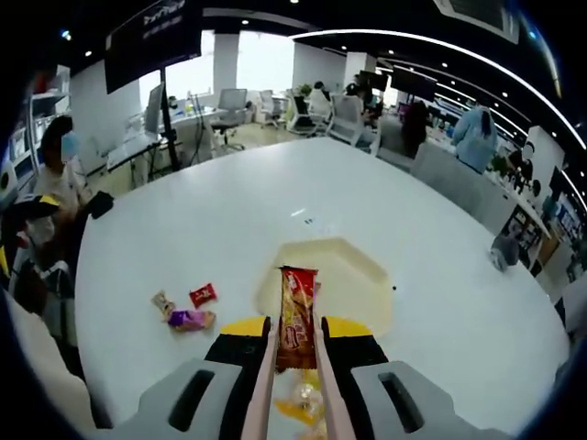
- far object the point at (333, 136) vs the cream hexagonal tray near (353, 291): the point at (333, 136)
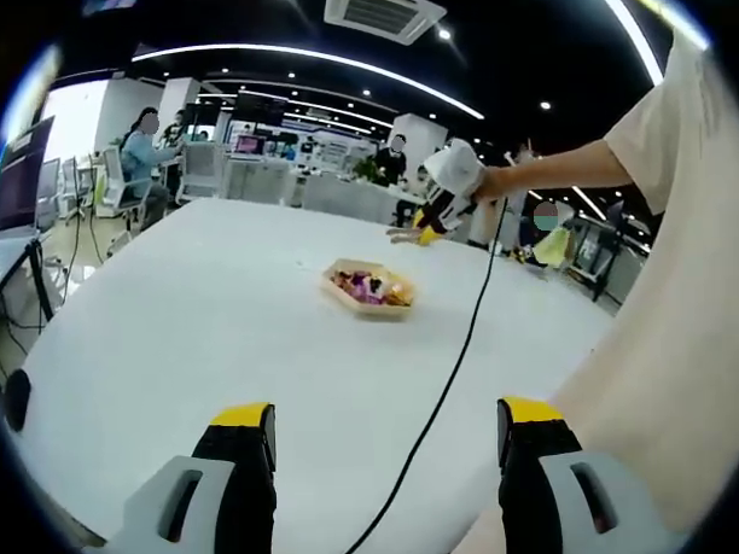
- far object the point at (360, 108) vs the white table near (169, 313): the point at (360, 108)
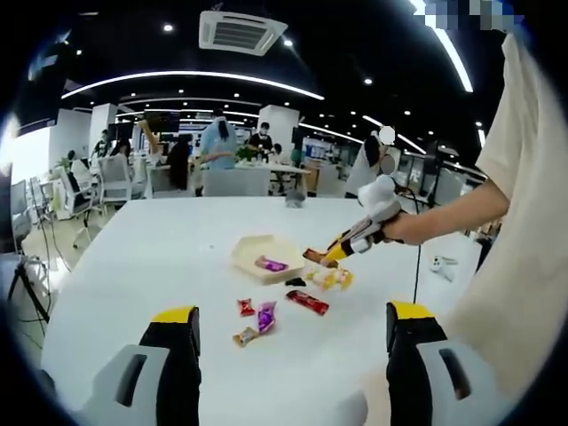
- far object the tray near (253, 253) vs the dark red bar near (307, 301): the tray
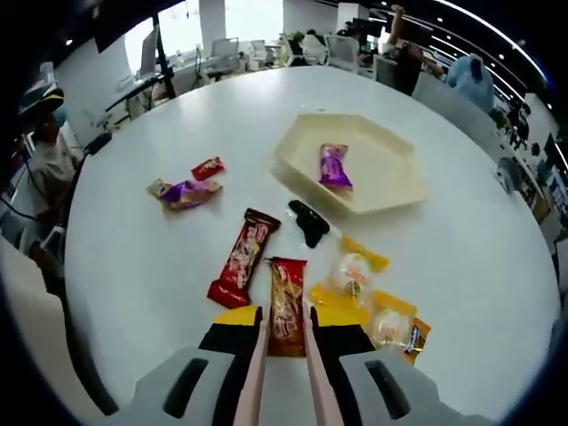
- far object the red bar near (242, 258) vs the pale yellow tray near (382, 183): the pale yellow tray
